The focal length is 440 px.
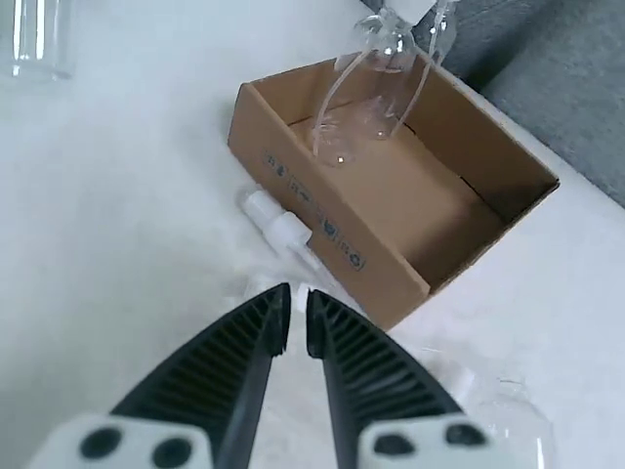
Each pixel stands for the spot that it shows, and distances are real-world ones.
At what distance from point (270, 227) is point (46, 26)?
220mm

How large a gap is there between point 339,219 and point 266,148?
0.209 feet

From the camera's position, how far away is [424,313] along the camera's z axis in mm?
270

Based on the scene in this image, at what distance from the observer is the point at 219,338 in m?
0.11

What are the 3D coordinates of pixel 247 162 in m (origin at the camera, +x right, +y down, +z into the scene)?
(-0.047, -0.046, 0.279)

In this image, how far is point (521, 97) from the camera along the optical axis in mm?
400

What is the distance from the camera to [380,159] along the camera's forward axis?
331 millimetres

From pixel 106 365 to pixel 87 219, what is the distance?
0.08 metres

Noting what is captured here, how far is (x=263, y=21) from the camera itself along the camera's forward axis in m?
0.39

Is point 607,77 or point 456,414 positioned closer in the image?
point 456,414

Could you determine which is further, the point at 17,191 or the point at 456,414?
the point at 17,191

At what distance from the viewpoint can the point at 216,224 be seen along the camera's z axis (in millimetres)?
259

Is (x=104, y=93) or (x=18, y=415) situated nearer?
(x=18, y=415)

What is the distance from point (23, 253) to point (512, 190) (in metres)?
0.30

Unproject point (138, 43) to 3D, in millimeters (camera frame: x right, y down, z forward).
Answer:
(-134, -140, 323)

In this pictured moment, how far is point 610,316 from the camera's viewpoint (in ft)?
1.05

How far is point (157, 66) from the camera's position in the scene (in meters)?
0.32

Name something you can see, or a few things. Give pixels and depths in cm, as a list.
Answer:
- cardboard box (322, 220): 24.7 cm
